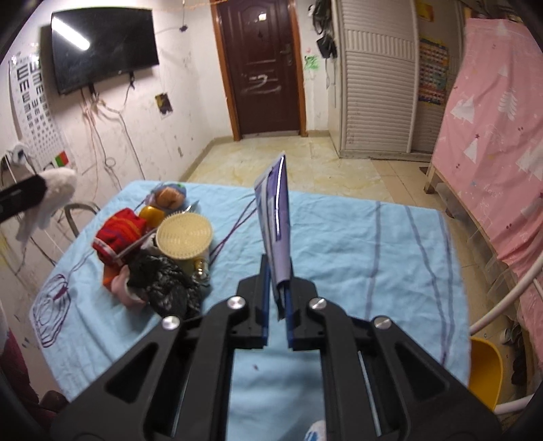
Judging by eye, the purple tube at (276, 216) is 12 centimetres from the camera.
Pixel (439, 146) lies at roughly 111 centimetres from the camera.
Measured in 3D, the distance from the purple tube at (276, 216) to pixel (143, 157) is 154 centimetres.
The straight-line distance between pixel (279, 127) and pixel (285, 148) is 42 centimetres.
The 3D distance between pixel (226, 271) and pixel (439, 146) comes to 164 centimetres.
